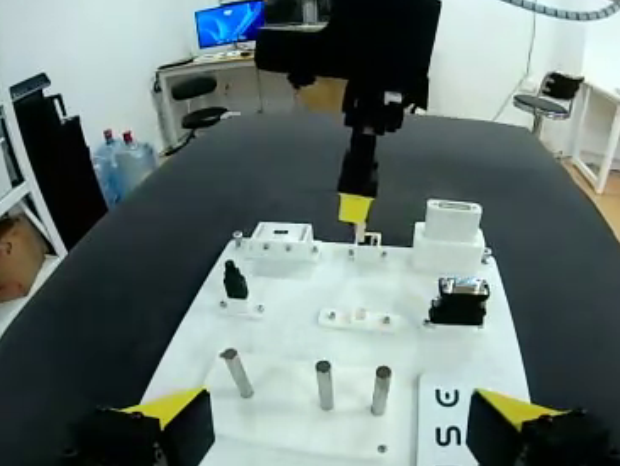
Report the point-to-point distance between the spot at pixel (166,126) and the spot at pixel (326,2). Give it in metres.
Approx. 1.67 meters
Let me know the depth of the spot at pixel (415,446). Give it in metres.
Approx. 0.17 meters
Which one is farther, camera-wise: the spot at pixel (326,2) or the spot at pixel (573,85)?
The spot at pixel (326,2)
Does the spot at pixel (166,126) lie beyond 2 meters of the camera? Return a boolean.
True
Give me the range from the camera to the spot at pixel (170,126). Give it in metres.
Approx. 2.56 meters
